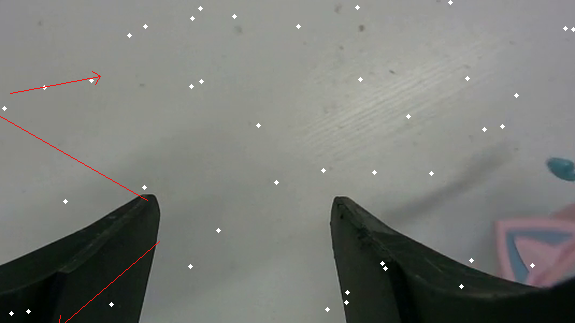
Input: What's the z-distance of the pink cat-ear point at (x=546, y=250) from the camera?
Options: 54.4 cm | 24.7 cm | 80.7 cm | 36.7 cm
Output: 36.7 cm
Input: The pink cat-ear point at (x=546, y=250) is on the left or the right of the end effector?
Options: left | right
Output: right
